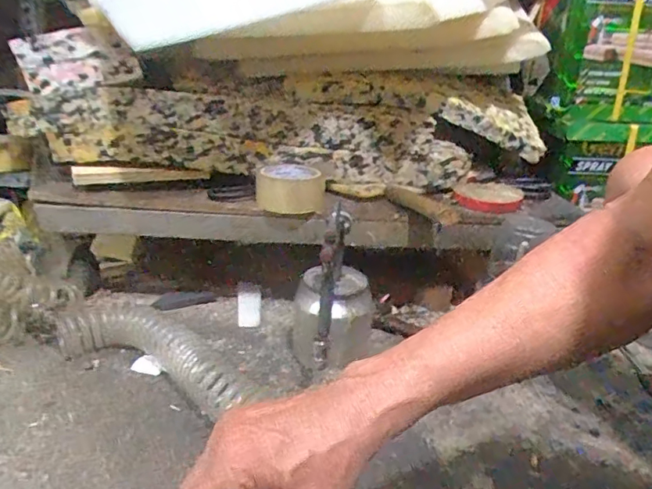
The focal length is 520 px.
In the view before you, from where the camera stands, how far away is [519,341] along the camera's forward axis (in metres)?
0.33

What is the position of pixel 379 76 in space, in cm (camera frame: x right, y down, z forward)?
(9.0, -28.4, 87.1)

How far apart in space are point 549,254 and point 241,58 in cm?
68.0

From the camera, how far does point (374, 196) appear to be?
79.6 centimetres

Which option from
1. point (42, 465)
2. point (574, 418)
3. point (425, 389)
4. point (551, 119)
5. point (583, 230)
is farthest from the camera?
point (551, 119)

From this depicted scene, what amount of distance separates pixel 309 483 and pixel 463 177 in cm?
67.0

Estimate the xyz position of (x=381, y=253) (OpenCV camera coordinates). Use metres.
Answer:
(0.083, 0.013, 0.772)

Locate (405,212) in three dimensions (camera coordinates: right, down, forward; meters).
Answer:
(0.117, -0.048, 0.759)

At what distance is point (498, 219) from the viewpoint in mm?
754

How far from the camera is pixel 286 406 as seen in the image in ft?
1.00

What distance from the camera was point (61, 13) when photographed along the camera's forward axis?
0.91 metres

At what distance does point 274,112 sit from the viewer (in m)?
0.79

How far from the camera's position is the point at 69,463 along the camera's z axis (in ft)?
1.75

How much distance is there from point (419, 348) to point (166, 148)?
57.1 centimetres

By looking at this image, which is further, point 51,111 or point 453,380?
point 51,111

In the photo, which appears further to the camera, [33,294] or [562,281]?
[33,294]

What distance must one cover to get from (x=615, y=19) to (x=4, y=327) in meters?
1.12

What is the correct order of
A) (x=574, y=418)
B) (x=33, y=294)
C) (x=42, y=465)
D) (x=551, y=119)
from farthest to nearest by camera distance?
(x=551, y=119) > (x=33, y=294) > (x=574, y=418) > (x=42, y=465)

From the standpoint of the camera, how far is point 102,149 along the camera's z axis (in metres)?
0.75

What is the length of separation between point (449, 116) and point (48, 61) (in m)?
0.62

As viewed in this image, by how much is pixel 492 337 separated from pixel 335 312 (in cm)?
34.4

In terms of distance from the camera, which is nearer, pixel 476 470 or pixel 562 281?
pixel 562 281

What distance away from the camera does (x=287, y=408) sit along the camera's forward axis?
303 mm
